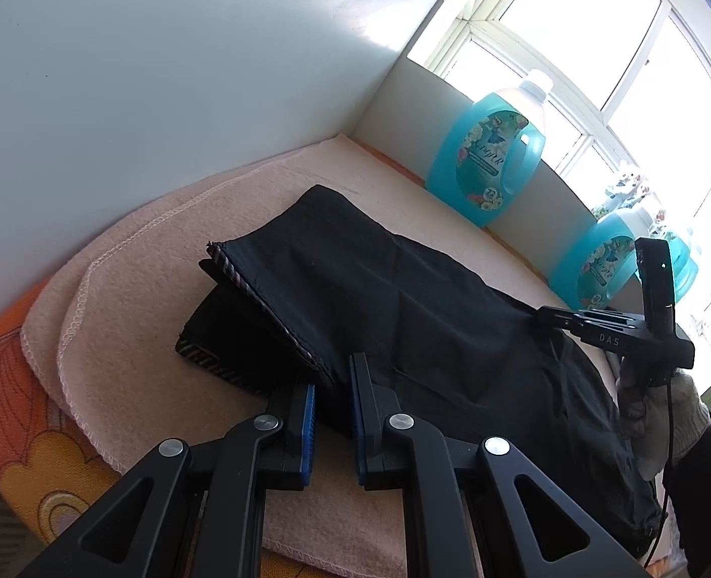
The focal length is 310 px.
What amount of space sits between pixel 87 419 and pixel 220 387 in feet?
0.186

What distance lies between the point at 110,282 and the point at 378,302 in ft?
0.455

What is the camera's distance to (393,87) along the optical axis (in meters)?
0.497

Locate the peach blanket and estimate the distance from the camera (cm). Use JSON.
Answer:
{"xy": [137, 270], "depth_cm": 12.1}

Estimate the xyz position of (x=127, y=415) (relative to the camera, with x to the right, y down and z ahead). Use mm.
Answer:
(-79, 46, 81)

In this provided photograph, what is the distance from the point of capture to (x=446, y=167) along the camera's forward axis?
0.483 m

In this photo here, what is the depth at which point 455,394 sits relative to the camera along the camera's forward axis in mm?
167

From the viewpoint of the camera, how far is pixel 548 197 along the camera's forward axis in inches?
20.29

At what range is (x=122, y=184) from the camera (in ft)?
0.412

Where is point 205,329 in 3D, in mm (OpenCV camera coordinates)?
(-63, 17, 119)

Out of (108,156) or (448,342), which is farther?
(448,342)

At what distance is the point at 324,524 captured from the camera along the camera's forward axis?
3.66 inches

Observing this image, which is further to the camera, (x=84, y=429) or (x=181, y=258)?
(x=181, y=258)

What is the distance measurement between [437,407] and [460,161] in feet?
1.422

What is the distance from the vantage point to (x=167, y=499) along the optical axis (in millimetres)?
45

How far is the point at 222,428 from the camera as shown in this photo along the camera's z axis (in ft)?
0.331

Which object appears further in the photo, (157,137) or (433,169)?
(433,169)

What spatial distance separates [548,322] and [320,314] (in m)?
0.215
